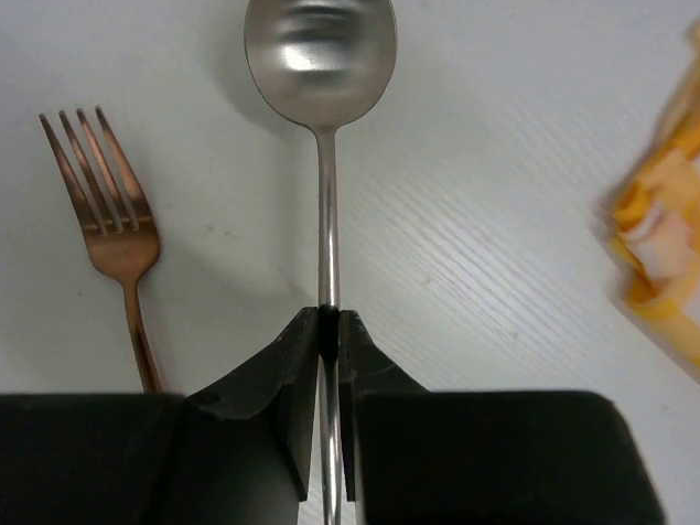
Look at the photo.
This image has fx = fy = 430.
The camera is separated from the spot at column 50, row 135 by 14.7 cm.
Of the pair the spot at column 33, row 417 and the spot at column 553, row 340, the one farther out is the spot at column 553, row 340.
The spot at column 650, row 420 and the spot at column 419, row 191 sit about 16.2 cm from each other.
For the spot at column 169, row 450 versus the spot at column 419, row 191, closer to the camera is the spot at column 169, row 450.
